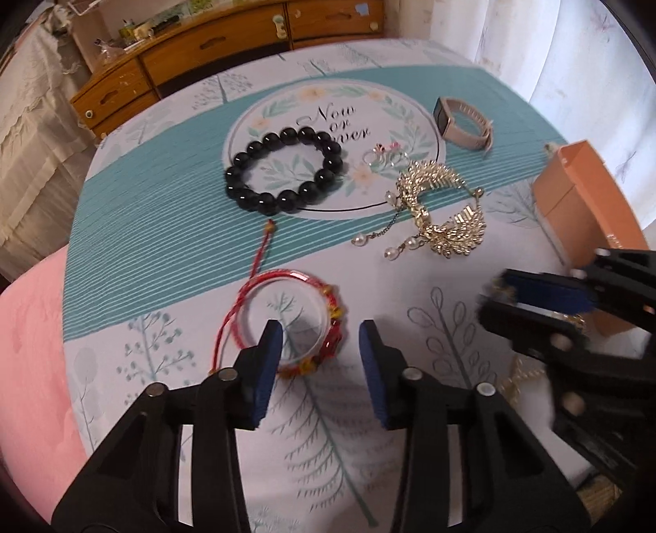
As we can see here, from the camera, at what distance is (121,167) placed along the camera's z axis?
0.224 m

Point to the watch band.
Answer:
(463, 122)

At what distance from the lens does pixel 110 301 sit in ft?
0.502

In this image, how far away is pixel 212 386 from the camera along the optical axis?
0.069 m

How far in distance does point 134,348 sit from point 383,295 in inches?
6.99

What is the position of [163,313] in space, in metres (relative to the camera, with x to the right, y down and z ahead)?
(-0.109, 0.039, 0.147)

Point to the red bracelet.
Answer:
(286,320)

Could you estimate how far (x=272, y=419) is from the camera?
117 millimetres

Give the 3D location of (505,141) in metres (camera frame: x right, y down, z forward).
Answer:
(0.195, -0.123, 0.193)

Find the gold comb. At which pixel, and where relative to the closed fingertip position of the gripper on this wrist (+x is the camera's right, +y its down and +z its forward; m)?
(438,209), offset (0.083, -0.069, 0.032)

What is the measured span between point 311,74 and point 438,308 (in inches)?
11.95

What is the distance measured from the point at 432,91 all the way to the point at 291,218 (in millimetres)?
240

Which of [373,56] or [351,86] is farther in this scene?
[373,56]

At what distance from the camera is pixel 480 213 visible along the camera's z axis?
0.157 metres

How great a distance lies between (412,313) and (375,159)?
0.394 feet

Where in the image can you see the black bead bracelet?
(284, 170)

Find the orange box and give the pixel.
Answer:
(581, 204)

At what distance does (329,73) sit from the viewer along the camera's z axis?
25.7 cm

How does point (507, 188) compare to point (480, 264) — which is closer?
point (480, 264)

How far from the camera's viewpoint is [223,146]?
0.685 feet

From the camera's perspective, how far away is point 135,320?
146 mm

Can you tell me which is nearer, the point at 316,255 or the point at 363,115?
the point at 316,255
